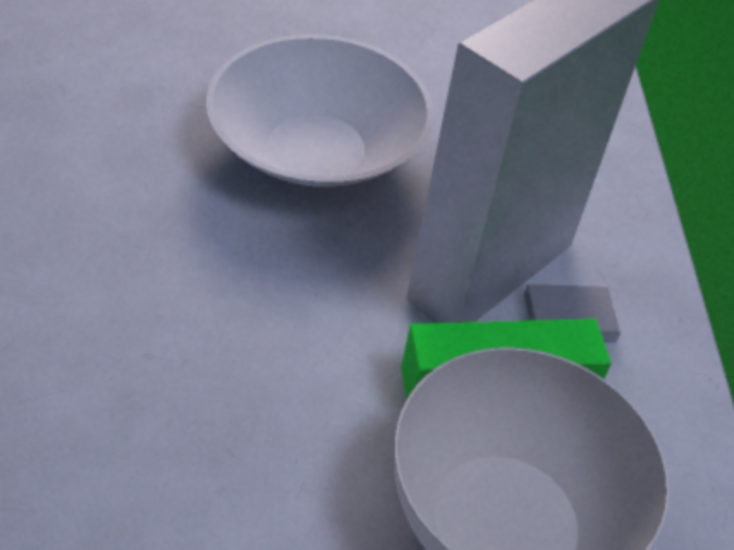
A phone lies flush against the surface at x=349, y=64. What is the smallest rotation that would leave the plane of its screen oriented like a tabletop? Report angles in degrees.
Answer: 49 deg
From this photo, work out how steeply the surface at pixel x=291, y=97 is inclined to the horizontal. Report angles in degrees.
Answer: 42 deg
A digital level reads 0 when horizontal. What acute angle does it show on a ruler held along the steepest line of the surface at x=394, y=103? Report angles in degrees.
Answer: 46 deg
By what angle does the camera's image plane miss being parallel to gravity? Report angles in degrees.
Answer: 48 deg
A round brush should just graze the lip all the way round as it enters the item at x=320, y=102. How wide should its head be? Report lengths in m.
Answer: 0.142 m
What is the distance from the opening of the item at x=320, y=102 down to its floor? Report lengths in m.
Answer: 0.039 m
